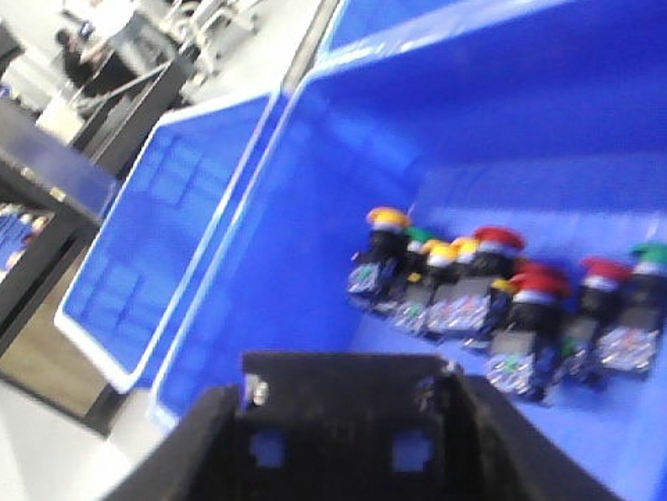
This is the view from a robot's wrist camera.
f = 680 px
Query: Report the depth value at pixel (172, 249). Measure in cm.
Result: about 101.9 cm
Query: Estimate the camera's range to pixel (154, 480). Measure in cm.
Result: about 8.3 cm
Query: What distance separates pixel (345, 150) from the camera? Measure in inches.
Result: about 24.7 in
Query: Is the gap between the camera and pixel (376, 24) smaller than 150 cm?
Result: yes
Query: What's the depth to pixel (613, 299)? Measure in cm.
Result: about 41.8 cm
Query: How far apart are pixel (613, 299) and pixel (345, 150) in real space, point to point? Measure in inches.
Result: about 11.4 in
